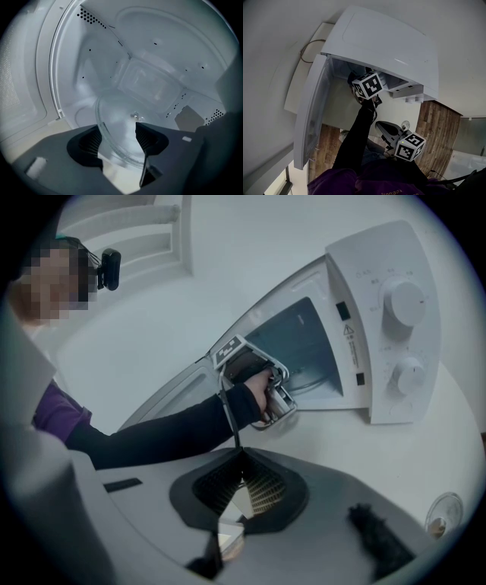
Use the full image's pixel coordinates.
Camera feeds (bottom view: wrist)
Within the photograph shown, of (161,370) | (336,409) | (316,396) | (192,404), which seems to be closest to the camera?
(336,409)

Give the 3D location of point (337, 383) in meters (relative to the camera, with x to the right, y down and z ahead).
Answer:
(0.195, -0.014, 0.203)

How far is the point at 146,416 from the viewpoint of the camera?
0.700 ft

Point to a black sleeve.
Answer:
(167, 431)

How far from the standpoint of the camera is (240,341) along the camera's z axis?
0.16 metres

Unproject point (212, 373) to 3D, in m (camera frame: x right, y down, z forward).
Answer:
(-0.092, -0.048, 0.325)

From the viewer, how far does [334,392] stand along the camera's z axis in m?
0.19

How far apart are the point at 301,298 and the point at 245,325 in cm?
10.4

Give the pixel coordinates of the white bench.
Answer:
[364, 454]

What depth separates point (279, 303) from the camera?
13.5cm

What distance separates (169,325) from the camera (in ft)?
1.57

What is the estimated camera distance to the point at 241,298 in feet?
1.65

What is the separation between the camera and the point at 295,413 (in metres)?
0.28

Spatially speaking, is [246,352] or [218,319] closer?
[246,352]

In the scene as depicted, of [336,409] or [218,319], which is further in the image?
[218,319]

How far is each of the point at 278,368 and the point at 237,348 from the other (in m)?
0.07

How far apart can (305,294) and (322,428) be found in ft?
0.76

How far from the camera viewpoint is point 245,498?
0.623 feet

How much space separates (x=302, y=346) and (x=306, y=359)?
0.160 feet
